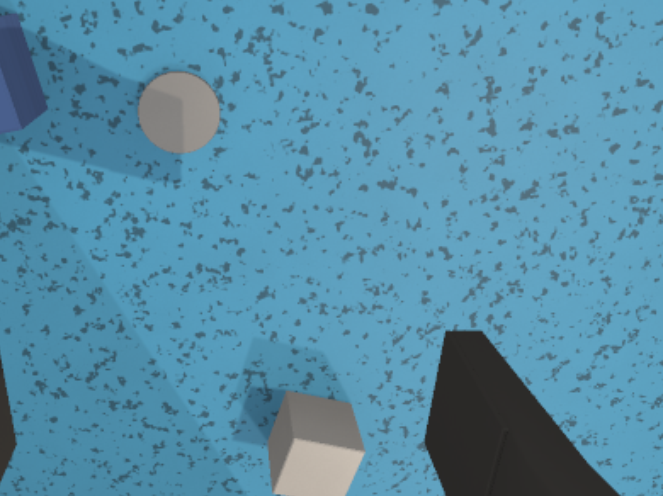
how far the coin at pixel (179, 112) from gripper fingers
0.095 m
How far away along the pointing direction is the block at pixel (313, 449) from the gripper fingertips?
0.067 m
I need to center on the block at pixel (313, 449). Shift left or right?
right
